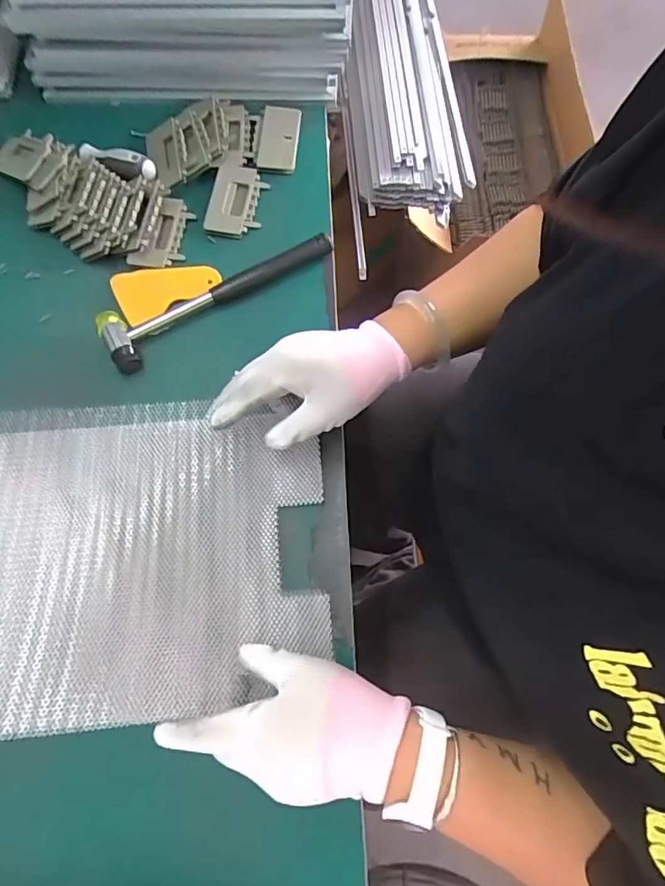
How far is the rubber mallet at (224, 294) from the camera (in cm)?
49.1
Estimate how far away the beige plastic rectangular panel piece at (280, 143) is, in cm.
56.2
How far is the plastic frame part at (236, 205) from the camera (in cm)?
53.5
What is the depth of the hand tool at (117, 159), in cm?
52.8
